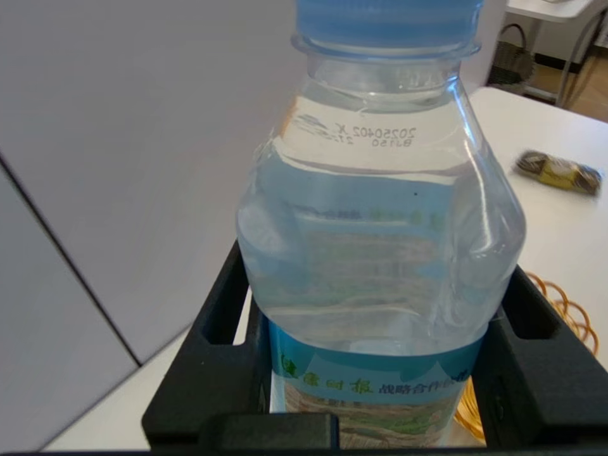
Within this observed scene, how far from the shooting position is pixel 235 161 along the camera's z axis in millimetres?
383

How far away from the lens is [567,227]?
51.1 centimetres

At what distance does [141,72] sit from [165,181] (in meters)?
0.09

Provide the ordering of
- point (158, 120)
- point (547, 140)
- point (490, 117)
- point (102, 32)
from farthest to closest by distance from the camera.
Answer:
point (490, 117) > point (547, 140) > point (158, 120) > point (102, 32)

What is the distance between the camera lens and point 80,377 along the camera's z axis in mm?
372

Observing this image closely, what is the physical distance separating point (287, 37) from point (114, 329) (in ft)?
0.98

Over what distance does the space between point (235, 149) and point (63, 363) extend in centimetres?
23.1

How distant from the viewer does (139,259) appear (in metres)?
0.36

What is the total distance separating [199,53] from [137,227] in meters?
0.14

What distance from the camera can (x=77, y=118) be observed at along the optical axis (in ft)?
0.86

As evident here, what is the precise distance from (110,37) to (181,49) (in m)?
0.05

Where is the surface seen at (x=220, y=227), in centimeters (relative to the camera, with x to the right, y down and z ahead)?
(-8.2, -0.1, 41.4)

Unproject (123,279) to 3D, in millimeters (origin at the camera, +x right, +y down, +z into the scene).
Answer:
(-152, 44, 355)

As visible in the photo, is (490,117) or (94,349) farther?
(490,117)

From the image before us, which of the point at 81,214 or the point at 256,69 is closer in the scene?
the point at 81,214

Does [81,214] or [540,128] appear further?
[540,128]

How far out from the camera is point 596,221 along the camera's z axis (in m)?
0.52

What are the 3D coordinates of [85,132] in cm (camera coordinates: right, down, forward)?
(-13.9, -6.1, 27.1)

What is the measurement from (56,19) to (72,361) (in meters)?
0.27

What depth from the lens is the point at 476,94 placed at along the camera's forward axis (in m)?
0.77

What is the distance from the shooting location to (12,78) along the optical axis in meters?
0.23

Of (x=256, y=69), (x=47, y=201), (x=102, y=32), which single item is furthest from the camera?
(x=256, y=69)

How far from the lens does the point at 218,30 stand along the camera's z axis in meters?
0.30
